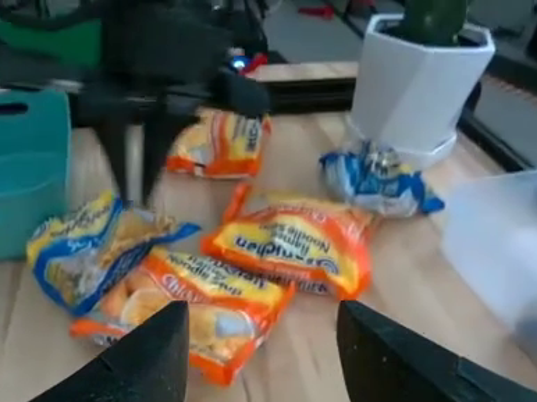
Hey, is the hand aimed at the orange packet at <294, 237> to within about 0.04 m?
no

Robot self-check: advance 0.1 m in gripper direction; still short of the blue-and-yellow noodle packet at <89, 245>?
yes

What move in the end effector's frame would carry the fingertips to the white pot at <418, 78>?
right: 0.18 m, up: 0.06 m, forward: 0.39 m

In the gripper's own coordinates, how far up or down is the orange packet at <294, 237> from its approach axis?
down: 0.07 m

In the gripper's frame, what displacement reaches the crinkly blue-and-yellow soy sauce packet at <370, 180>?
right: 0.12 m, down: 0.03 m, forward: 0.33 m

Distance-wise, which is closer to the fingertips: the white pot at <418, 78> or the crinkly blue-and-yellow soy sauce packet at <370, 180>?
the crinkly blue-and-yellow soy sauce packet

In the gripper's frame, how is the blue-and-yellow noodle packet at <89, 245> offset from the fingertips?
left: 0.12 m, down: 0.07 m, forward: 0.24 m

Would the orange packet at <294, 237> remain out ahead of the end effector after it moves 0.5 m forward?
no

